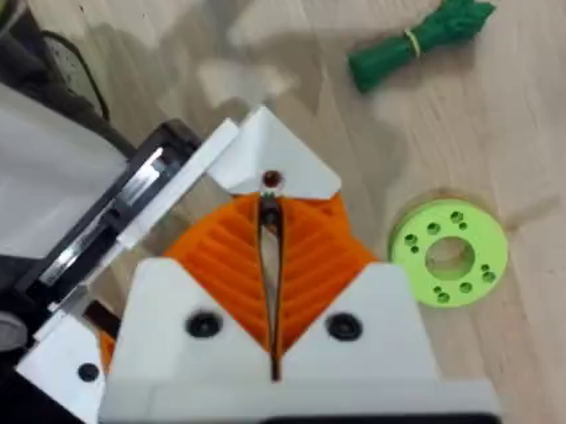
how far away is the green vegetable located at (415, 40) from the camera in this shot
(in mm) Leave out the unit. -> 346
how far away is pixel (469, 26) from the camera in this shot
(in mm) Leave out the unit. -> 335
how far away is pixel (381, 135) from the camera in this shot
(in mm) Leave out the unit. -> 385
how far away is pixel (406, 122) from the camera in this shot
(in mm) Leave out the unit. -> 381
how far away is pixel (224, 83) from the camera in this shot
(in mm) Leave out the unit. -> 378
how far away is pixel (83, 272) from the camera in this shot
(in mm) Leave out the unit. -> 216
